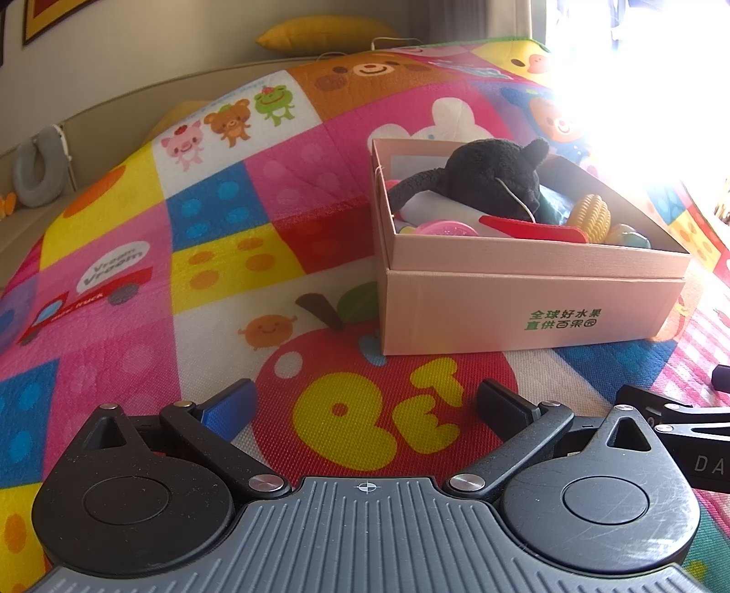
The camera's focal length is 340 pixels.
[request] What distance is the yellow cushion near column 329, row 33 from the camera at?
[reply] 28.4 inches.
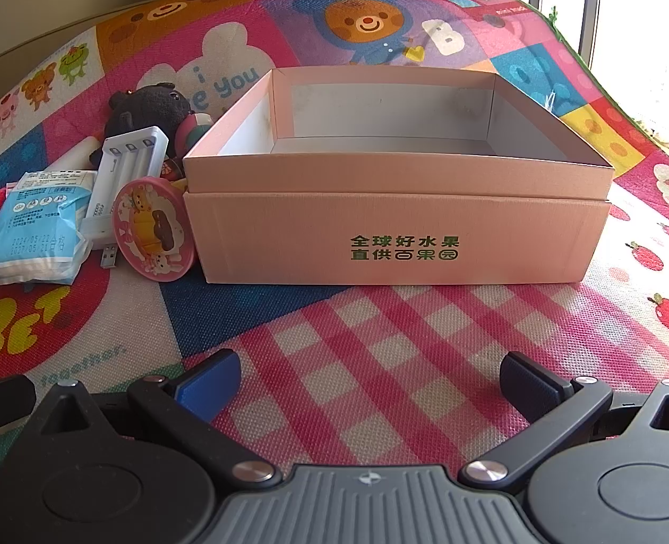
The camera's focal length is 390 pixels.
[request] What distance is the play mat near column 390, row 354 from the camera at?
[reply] 6.2 inches.
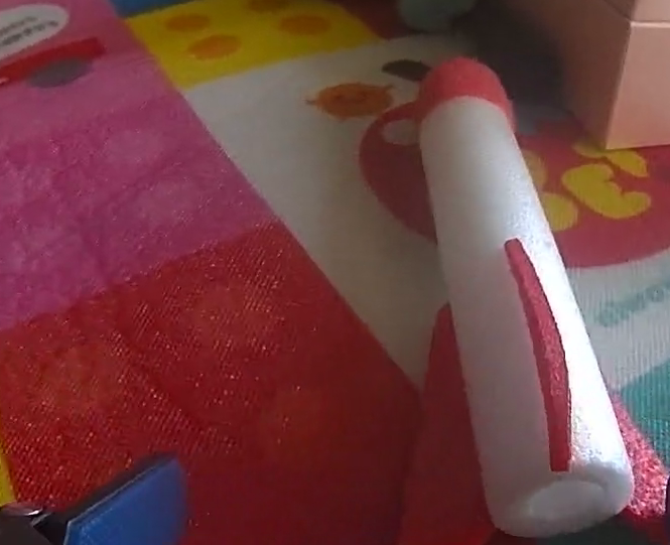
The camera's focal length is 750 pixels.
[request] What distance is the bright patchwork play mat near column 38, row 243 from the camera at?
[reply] 8.8 inches.
